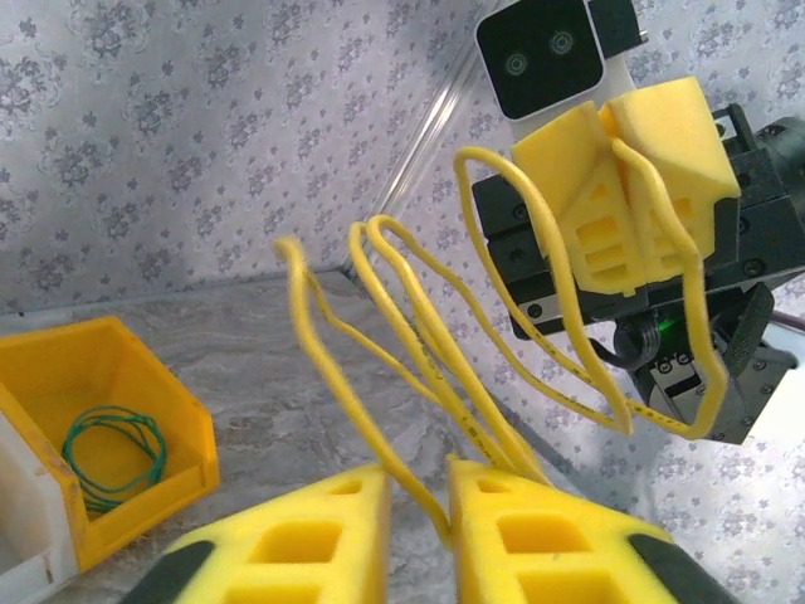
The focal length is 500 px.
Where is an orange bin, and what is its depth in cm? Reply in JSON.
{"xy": [59, 371], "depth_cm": 42.4}
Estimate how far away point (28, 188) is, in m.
0.450
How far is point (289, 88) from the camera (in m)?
0.604
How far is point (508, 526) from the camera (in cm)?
7.1
